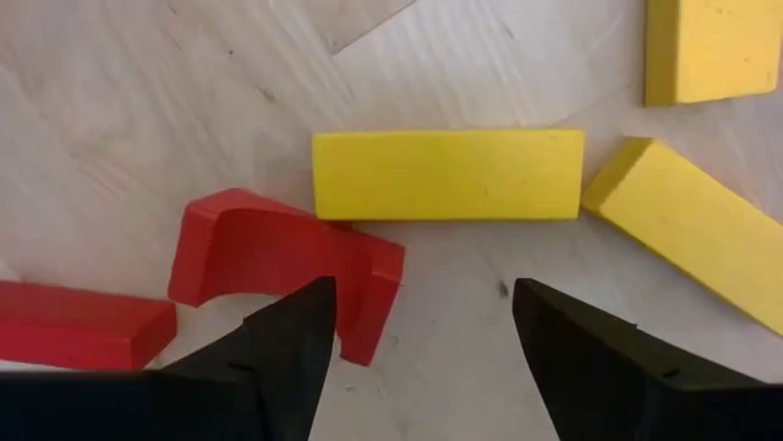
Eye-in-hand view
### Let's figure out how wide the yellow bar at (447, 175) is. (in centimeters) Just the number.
2.4

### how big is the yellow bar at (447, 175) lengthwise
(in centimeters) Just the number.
7.4

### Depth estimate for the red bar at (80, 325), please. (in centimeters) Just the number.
12.2

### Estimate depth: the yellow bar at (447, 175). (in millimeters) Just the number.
110

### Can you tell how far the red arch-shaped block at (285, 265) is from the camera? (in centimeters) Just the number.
12.1

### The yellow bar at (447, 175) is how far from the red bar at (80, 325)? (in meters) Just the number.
0.122

